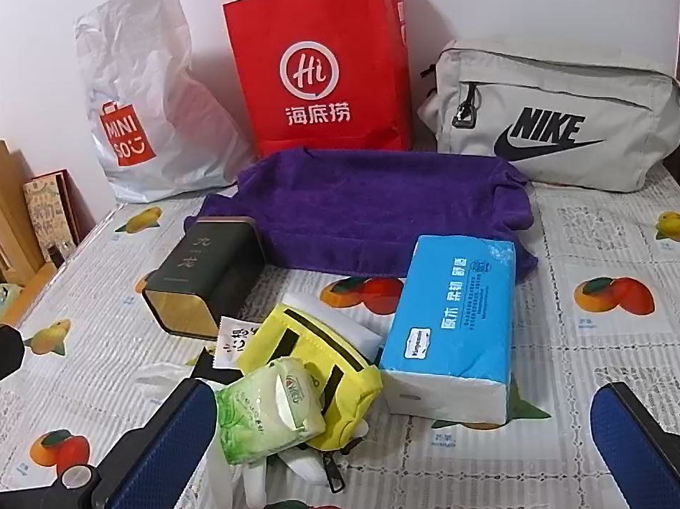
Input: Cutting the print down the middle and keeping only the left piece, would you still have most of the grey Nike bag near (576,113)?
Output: no
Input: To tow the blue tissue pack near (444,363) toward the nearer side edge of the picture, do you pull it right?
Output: yes
